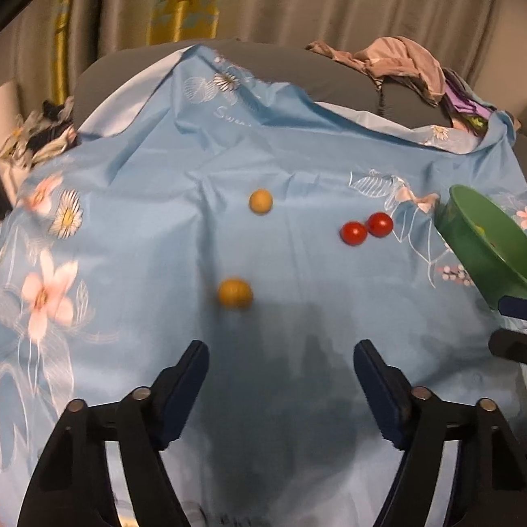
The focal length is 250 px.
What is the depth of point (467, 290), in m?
0.219
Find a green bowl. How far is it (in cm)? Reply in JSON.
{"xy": [494, 233], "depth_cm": 31.6}
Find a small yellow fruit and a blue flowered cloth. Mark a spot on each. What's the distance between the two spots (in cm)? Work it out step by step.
Small yellow fruit: at (235, 293), depth ≈ 18.2 cm
Blue flowered cloth: at (109, 260), depth ≈ 19.6 cm
Gap across the image ≈ 13.3 cm
Depth gap = 19.6 − 18.2 = 1.4 cm
Distance = √(gap across the image² + depth gap²) = √(13.3² + 1.4²) = 13.4 cm
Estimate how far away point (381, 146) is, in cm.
50.6
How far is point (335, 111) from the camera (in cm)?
47.0
